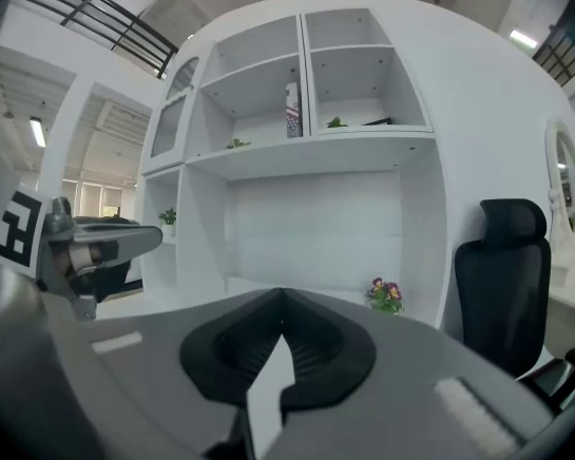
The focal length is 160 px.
Prompt: Estimate the camera's range to pixel x=280, y=209. A rough figure will do.
Response: It's roughly 0.63 m from the lens.

Prompt: Report the point-to-point distance between pixel x=161, y=266 and pixel x=388, y=177. A rough figure will do.
Response: approx 0.98 m

Prompt: What's the depth to pixel x=352, y=265? A rough figure will do.
Response: About 0.55 m.

Prompt: Give me the depth of pixel x=227, y=280. A rough figure will do.
Response: Its depth is about 0.67 m.

